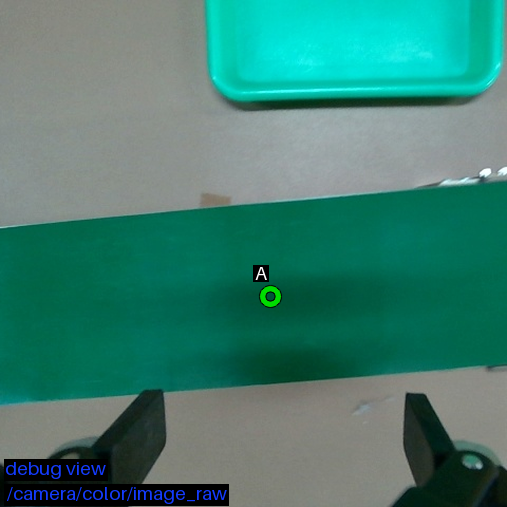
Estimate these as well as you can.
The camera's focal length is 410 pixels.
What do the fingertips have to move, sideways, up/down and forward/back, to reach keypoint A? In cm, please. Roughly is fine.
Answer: Left: 2 cm; up: 1 cm; forward: 17 cm
